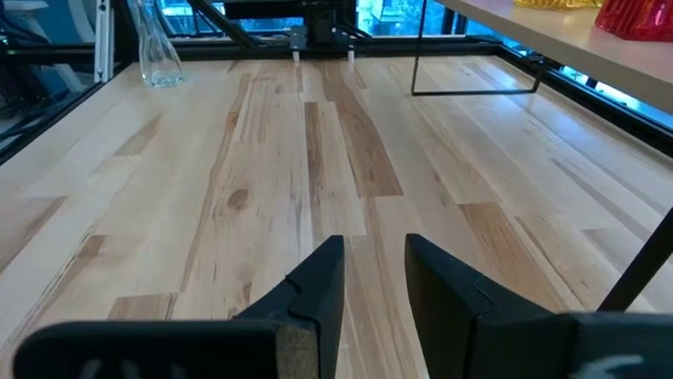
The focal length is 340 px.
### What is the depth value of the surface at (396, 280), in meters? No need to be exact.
0.24

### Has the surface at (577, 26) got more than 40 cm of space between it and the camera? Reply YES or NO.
NO.

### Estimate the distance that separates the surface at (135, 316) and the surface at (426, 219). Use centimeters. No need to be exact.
23

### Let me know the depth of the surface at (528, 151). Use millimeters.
393

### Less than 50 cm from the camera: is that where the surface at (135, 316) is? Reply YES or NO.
YES.

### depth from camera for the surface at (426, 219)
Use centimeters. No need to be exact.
30

